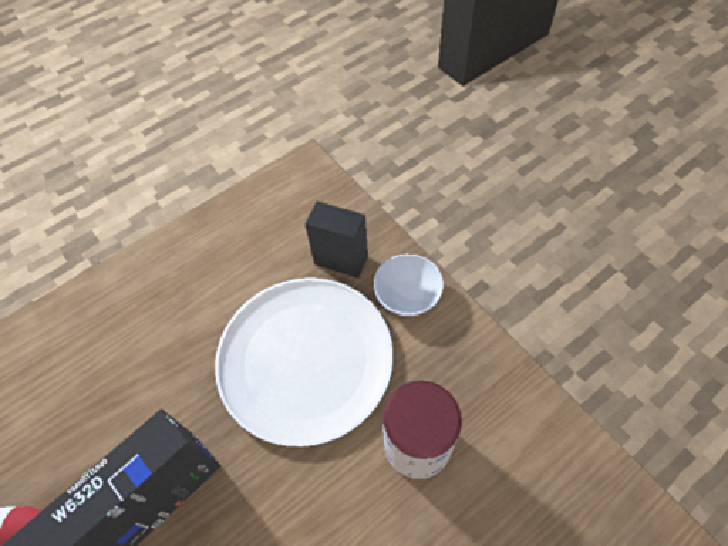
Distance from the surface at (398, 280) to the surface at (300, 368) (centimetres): 16.8 cm
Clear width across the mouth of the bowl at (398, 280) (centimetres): 8.2 cm
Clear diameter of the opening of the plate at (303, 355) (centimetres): 20.4 cm
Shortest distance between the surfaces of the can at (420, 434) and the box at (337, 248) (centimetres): 18.6 cm
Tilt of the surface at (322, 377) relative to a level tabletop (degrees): 0°
